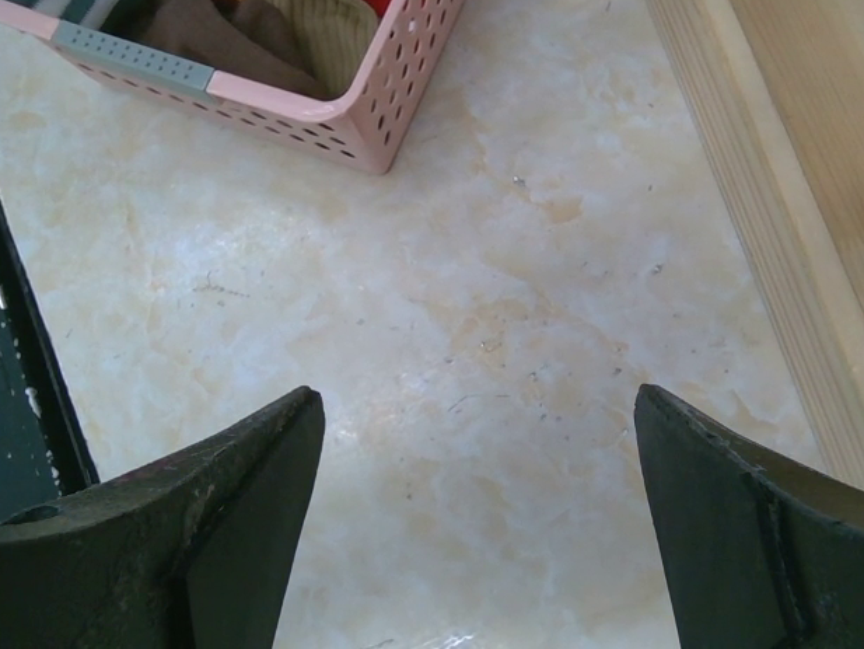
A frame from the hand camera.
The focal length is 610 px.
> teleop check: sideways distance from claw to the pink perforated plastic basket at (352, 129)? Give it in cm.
Lining my fingers up with the pink perforated plastic basket takes a sideways move of 5.8 centimeters to the left.
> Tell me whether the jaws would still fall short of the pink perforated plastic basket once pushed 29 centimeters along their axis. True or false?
False
